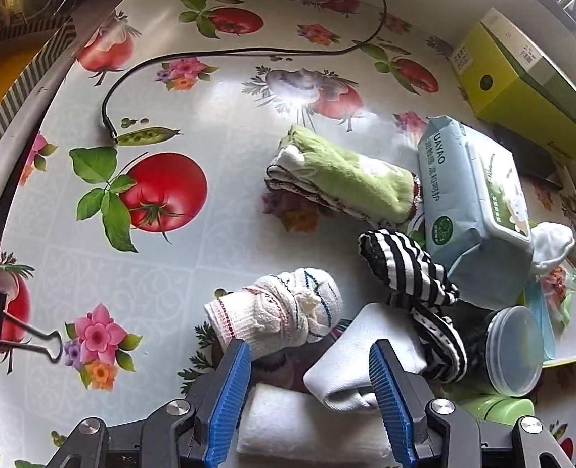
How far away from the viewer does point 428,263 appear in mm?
184

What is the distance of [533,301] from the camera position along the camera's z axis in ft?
0.753

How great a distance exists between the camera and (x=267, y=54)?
30.2 cm

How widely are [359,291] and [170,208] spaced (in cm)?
15.4

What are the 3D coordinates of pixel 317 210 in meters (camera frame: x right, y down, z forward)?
(0.023, -0.019, 0.242)

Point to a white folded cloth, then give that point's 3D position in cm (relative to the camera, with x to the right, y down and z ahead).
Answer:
(360,364), at (3.9, 7.1, 15.6)

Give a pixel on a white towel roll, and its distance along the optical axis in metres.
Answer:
(309,430), 0.159 metres

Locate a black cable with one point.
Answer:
(209, 53)

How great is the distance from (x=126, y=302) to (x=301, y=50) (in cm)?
31.1

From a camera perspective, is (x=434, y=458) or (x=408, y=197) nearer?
(x=434, y=458)

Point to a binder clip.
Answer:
(26,334)

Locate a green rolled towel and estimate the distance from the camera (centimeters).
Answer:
(350, 180), 21.1 centimeters

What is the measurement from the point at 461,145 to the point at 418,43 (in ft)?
0.985

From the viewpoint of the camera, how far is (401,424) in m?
0.069

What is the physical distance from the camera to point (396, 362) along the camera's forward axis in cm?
9.5

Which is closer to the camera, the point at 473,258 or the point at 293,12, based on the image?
the point at 473,258

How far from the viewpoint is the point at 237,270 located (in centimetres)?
21.2

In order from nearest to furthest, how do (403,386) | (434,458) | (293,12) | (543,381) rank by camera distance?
1. (434,458)
2. (403,386)
3. (543,381)
4. (293,12)

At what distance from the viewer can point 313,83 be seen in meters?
0.298

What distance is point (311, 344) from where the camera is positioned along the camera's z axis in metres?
0.203

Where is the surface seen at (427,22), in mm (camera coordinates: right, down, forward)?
(225, -368, 400)

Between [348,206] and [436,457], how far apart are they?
0.627 ft

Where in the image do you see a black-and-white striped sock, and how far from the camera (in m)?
[410, 273], 0.172 m
